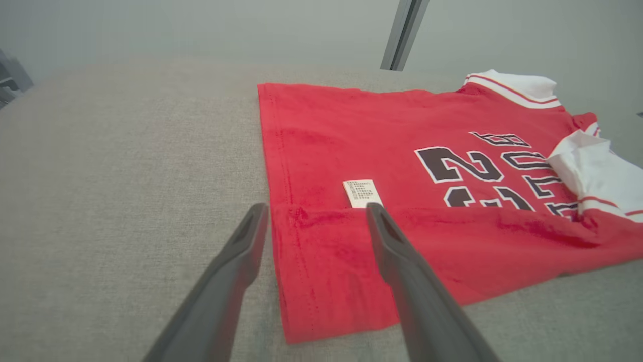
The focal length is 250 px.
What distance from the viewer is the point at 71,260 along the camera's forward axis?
146 millimetres

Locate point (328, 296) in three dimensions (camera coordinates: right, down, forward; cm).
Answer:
(0.4, 6.1, 14.4)

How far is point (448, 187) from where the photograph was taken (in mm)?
209

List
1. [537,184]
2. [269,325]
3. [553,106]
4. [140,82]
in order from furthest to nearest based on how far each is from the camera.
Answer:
1. [553,106]
2. [140,82]
3. [537,184]
4. [269,325]

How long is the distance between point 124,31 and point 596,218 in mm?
876

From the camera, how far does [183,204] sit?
0.583ft

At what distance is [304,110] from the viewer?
26.0 cm

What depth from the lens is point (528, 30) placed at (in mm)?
611

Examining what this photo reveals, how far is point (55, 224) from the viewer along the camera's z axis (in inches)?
6.27

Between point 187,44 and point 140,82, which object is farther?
point 187,44

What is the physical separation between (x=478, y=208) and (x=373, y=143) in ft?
0.344

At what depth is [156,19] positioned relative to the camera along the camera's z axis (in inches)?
21.15

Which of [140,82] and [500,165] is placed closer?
[500,165]

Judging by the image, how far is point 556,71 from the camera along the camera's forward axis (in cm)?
70.0

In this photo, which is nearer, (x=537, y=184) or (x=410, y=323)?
(x=410, y=323)

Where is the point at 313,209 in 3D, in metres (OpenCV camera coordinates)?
(-0.006, 0.012, 0.180)

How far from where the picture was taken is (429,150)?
237 mm

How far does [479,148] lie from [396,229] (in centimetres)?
21.9

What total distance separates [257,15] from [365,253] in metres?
0.622

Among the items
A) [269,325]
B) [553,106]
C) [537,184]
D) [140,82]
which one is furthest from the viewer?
[553,106]

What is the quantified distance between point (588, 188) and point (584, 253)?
65mm

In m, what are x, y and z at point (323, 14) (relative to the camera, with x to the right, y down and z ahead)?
(0.003, -0.418, 0.561)

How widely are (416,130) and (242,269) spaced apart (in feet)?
0.770
